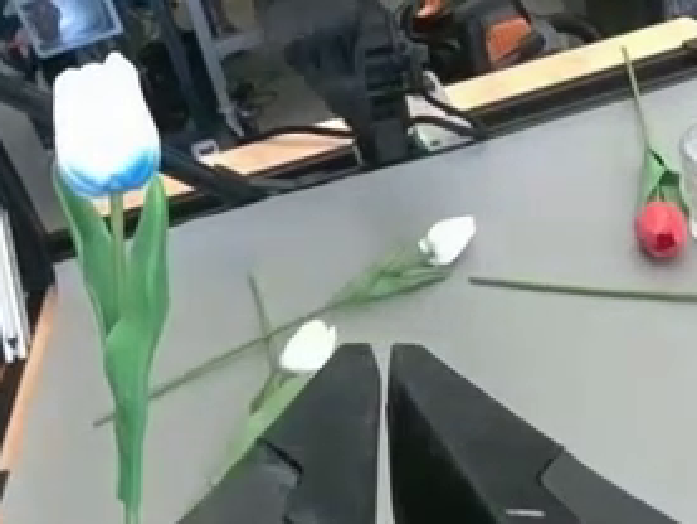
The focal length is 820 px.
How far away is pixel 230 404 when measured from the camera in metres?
0.58

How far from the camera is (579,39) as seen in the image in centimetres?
235.6

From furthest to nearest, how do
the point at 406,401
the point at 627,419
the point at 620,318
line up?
1. the point at 620,318
2. the point at 627,419
3. the point at 406,401

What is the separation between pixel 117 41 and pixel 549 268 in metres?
2.39

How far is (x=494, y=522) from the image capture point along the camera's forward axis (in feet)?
0.21

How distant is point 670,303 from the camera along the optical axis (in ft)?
1.84

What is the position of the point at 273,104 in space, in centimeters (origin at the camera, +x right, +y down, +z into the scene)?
(-29.3, -60.5, 310.4)

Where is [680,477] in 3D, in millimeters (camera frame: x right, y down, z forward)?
(178, 115, 450)

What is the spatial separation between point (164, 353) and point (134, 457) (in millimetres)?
372

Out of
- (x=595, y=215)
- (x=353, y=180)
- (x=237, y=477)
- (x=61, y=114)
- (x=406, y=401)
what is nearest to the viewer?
(x=237, y=477)

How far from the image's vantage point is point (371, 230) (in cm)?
70.7

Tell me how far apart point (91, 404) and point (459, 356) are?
279mm

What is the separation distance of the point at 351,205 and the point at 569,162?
0.645 feet

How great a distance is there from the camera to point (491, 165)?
74.7 centimetres

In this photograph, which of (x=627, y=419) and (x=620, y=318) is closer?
(x=627, y=419)

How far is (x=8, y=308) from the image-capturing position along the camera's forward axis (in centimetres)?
70.9

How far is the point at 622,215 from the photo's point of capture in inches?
25.55

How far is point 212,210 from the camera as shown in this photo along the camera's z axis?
0.79 meters

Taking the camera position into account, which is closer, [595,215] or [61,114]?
[61,114]

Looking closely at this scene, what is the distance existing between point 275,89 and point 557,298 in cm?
277.5

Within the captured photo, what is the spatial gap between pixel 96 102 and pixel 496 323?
0.39 metres

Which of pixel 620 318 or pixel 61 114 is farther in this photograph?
pixel 620 318

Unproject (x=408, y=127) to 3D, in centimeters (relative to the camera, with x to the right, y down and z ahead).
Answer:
(5.6, -12.8, 77.6)
